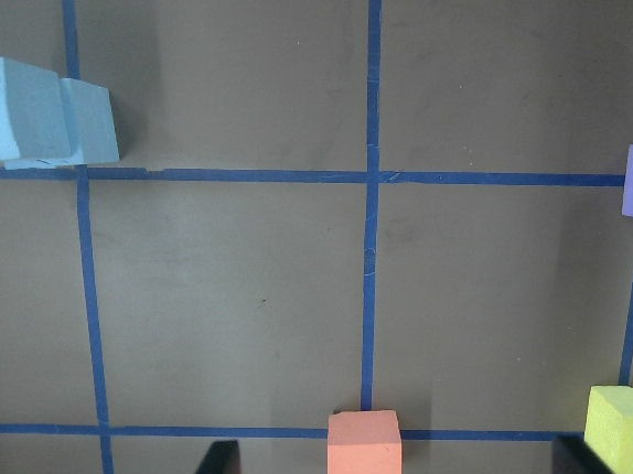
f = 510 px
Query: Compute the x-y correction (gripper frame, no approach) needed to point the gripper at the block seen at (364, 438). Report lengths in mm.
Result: Left by 7 millimetres; down by 110 millimetres.
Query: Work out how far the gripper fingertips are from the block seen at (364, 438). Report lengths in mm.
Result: 272 millimetres.
